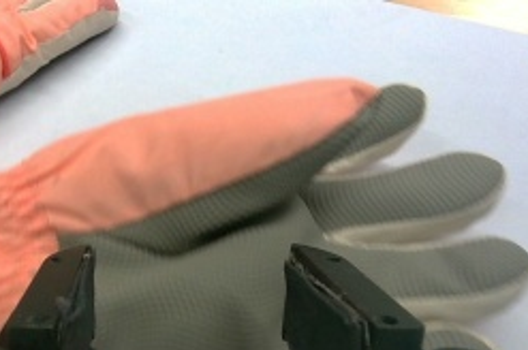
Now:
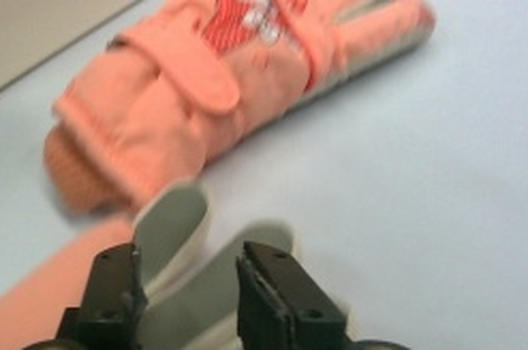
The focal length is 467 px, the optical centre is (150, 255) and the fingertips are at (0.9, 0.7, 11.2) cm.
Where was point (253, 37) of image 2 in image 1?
out of view
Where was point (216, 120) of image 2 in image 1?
out of view
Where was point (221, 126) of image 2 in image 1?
out of view
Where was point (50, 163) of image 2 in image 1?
out of view
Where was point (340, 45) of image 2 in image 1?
[27, 30]
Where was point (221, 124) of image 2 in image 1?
out of view
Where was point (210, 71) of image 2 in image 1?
out of view
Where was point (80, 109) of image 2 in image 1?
out of view
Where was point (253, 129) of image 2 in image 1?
out of view
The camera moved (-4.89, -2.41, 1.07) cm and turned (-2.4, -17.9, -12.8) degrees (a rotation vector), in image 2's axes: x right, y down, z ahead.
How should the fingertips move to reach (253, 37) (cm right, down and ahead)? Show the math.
In image 1: out of view, so can't triangulate
Depth by eye ≈ 19.7 cm
Right of the camera = (x - centre x) · depth / focal length = (253 - 150) · 19.7 / 467 = 4.3 cm
Down from the camera = (y - centre y) · depth / focal length = (37 - 255) · 19.7 / 467 = -9.2 cm
Offset = (right, down, depth) - fingertips = (4.3, -9.2, 19.7) - (0.9, 0.7, 11.2) = (3.4, -9.9, 8.5) cm
Would closing now pinch that exact spot? no
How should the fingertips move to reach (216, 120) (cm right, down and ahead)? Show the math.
In image 1: out of view, so can't triangulate
Depth by eye ≈ 19.7 cm
Right of the camera = (x - centre x) · depth / focal length = (216 - 150) · 19.7 / 467 = 2.8 cm
Down from the camera = (y - centre y) · depth / focal length = (120 - 255) · 19.7 / 467 = -5.7 cm
Offset = (right, down, depth) - fingertips = (2.8, -5.7, 19.7) - (0.9, 0.7, 11.2) = (1.9, -6.4, 8.5) cm
Would closing now pinch that exact spot? no
